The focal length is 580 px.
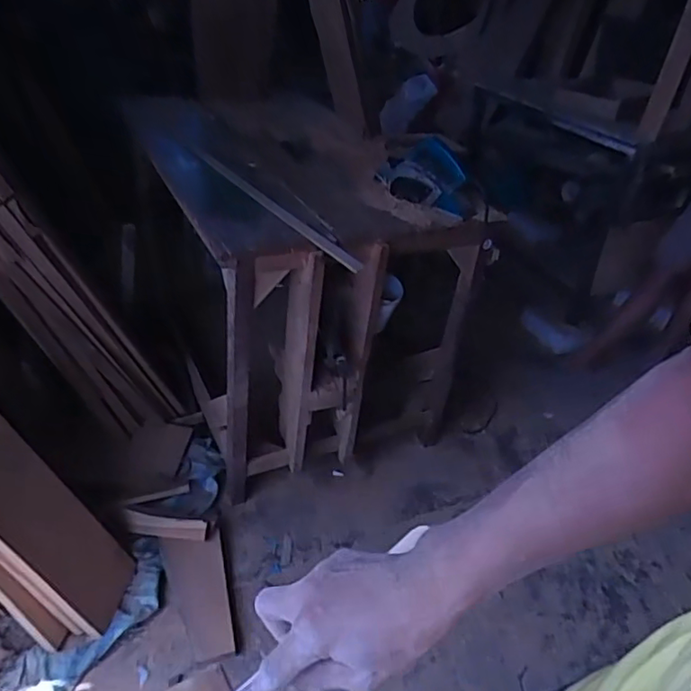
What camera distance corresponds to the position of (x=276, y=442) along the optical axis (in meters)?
1.548

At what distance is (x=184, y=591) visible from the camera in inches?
52.71

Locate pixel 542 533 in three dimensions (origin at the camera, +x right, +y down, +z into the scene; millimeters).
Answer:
(126, 120, 370)

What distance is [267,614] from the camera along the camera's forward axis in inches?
16.31

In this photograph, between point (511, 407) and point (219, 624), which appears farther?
point (511, 407)

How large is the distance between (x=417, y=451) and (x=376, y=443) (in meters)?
0.160

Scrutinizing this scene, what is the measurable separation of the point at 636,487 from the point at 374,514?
127.7 cm

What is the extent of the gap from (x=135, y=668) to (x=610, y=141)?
2109 mm

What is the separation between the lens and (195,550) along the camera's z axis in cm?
140.3

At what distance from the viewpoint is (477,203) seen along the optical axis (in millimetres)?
1417

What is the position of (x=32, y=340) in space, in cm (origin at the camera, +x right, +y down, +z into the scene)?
(-76.1, -1.2, 140.5)

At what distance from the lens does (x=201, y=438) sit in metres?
1.669

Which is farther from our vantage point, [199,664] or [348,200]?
[348,200]

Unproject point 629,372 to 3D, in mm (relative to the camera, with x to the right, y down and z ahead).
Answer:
(1032, 100, 2099)

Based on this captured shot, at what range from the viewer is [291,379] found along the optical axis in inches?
59.36

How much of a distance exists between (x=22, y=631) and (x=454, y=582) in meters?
1.199

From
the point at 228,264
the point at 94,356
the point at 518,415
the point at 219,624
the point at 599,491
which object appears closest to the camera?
the point at 599,491

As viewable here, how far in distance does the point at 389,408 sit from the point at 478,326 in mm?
733

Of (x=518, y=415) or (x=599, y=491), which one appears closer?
(x=599, y=491)

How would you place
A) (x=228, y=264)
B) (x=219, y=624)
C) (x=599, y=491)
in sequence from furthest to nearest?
1. (x=219, y=624)
2. (x=228, y=264)
3. (x=599, y=491)

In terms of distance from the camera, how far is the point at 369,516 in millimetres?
1575

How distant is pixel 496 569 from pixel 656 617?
1.313 meters

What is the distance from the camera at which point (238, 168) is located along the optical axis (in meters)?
1.497
